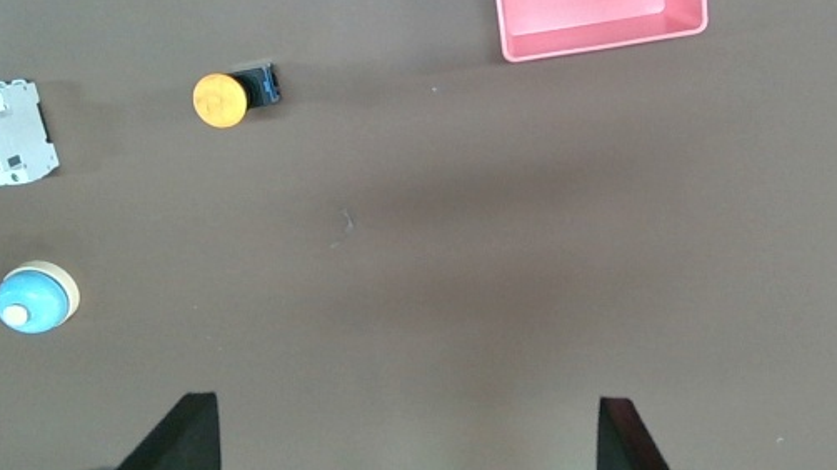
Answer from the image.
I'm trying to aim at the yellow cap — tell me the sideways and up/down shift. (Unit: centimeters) 15.7 centimetres to the left, 8.7 centimetres up
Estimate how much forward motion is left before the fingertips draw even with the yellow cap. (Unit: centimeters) ~30.6 centimetres
